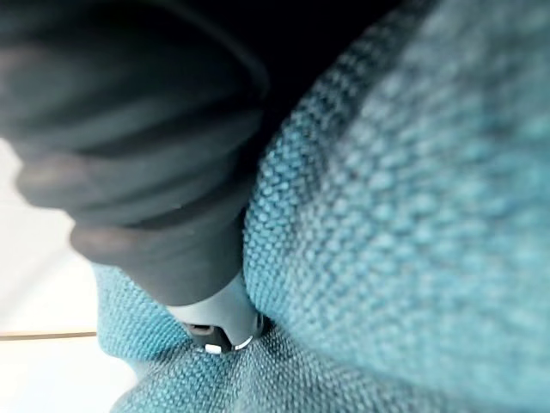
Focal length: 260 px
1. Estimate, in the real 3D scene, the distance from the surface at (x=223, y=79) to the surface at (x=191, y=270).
0.045 meters.
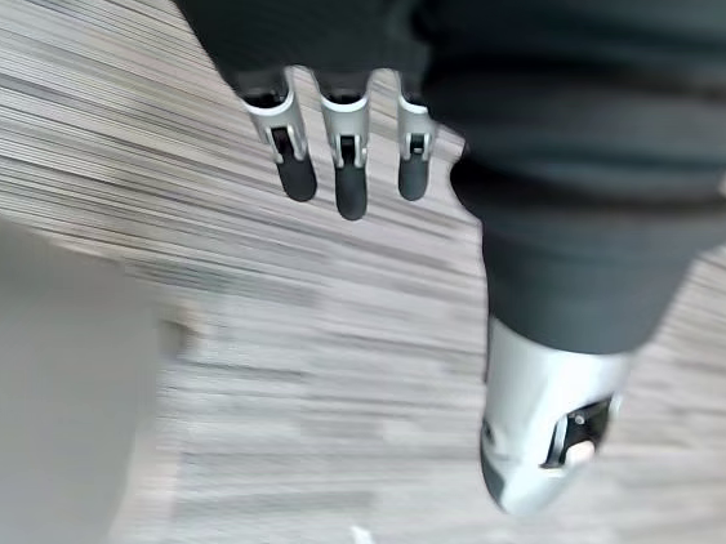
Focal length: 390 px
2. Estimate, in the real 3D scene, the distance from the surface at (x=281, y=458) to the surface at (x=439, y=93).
0.589 meters.
